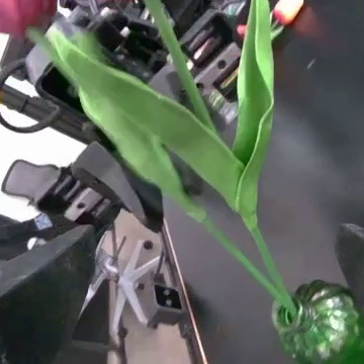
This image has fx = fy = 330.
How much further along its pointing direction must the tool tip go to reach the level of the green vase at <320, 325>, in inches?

3 in

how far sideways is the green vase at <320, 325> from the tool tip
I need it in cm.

8 cm right

